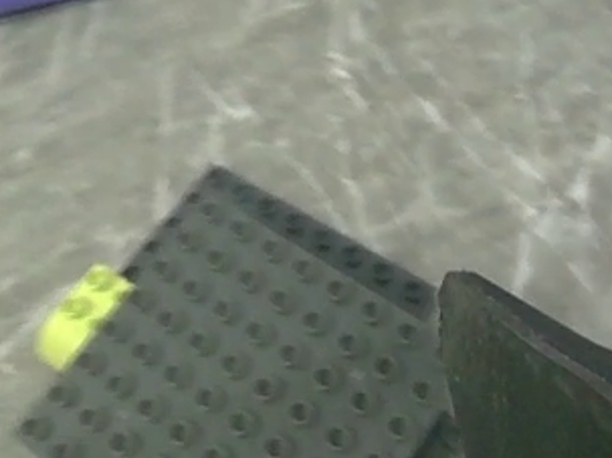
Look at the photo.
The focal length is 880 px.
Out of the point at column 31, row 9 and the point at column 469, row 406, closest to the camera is the point at column 469, row 406.
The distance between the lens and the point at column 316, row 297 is 0.352 m.
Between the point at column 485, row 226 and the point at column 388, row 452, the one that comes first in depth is the point at column 388, row 452.
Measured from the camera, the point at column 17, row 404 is 0.394 m away.
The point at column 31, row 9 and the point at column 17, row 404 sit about 0.251 m from each other.
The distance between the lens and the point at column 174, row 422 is 0.330 m.
